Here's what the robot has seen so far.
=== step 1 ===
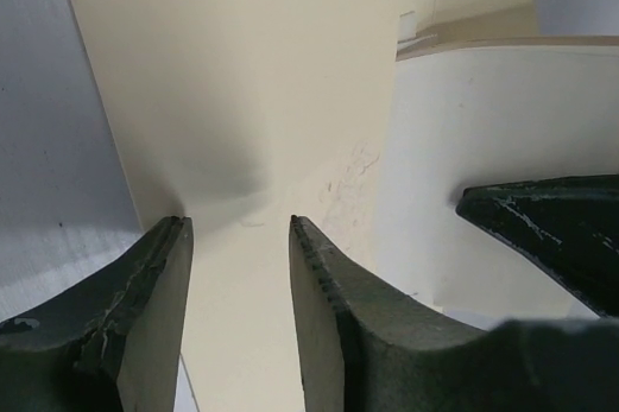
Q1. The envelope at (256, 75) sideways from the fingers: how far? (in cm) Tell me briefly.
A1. 0.5 cm to the right.

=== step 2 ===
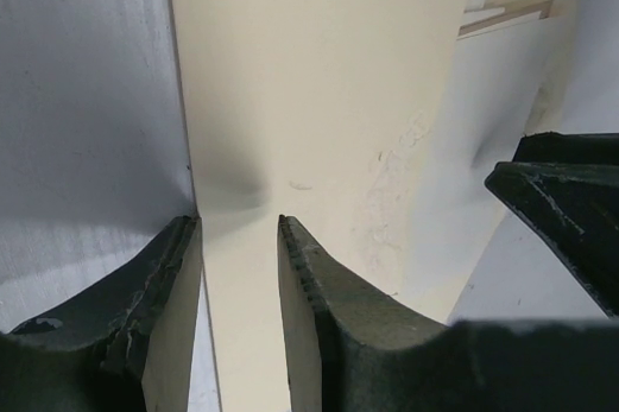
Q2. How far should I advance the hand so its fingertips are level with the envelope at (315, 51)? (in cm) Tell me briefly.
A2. Looks like 3.3 cm.

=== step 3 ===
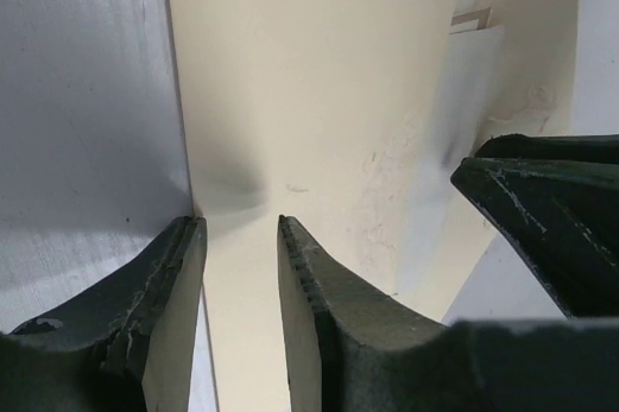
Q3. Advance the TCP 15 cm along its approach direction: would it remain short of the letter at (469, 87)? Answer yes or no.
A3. No

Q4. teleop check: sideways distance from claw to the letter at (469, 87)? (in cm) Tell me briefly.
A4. That's 8.4 cm to the right.

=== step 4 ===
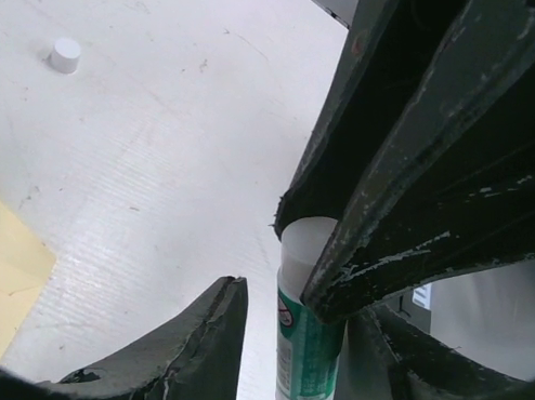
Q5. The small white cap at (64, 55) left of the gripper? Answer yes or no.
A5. Yes

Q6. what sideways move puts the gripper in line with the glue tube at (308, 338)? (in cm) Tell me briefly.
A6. Approximately 0.4 cm to the right.

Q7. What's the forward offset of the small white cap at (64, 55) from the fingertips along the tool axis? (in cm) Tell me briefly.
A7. The small white cap at (64, 55) is 25.3 cm ahead.

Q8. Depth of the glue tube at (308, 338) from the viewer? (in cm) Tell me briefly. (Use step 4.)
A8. Looks like 12.8 cm.

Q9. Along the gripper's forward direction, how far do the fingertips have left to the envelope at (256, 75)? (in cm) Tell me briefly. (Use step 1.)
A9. About 2.7 cm.

